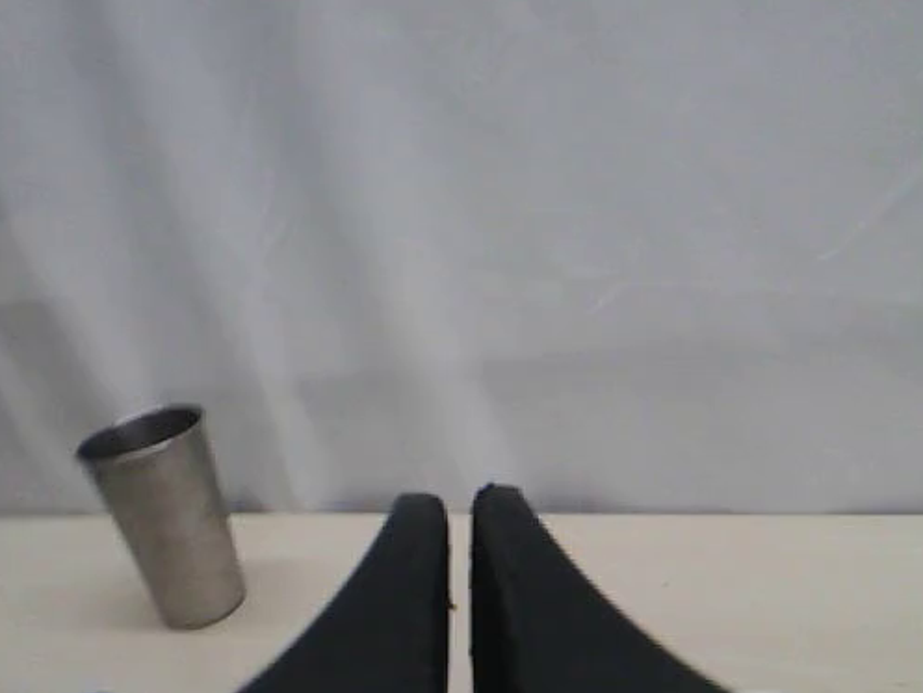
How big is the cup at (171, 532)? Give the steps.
Physical span ≈ 16.3 cm
Edge pixels: (133, 417), (203, 627)
Span in the image = √((203 - 133)² + (627 - 417)²) = 221 px
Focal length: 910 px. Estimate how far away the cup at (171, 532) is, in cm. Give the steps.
Depth = focal length · physical span / span in the image = 910 · 16.3 / 221 = 67.1 cm
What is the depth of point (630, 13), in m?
0.530
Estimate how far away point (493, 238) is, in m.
0.616
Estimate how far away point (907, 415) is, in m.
0.579
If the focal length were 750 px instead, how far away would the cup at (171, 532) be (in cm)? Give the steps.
Depth = focal length · physical span / span in the image = 750 · 16.3 / 221 = 55.3 cm
